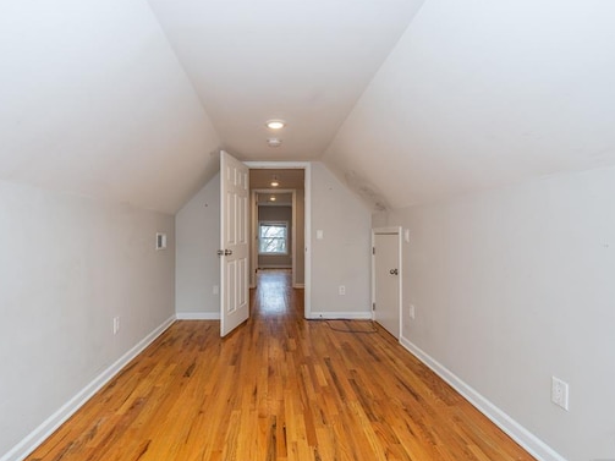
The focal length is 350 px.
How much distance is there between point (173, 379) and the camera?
2447mm

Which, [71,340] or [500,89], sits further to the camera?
[71,340]

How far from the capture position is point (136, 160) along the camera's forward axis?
7.49ft

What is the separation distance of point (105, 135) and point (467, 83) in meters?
1.76

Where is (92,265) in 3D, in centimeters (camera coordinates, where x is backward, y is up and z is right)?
(-220, -23, -143)

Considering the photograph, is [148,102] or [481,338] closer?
[148,102]

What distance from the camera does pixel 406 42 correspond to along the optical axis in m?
1.67

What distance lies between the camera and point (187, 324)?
3.99 meters

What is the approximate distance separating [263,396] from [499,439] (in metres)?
1.31

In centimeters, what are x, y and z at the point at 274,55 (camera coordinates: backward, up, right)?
(-178, 88, -17)

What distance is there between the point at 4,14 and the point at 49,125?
53cm

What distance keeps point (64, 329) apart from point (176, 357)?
45.8 inches

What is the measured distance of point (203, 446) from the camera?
168cm

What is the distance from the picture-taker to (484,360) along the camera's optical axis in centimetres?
217

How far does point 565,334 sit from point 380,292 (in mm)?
2449

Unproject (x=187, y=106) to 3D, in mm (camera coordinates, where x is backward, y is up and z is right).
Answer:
(-2270, 817, -800)

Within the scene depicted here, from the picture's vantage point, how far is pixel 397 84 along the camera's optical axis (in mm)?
1968

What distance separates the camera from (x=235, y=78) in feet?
6.67

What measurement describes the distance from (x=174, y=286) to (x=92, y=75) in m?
3.19

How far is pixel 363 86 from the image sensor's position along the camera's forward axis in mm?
2190

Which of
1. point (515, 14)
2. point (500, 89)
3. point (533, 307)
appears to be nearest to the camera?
point (515, 14)

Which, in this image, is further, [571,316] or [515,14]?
[571,316]

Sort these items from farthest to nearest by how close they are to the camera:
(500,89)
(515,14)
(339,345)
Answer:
(339,345), (500,89), (515,14)
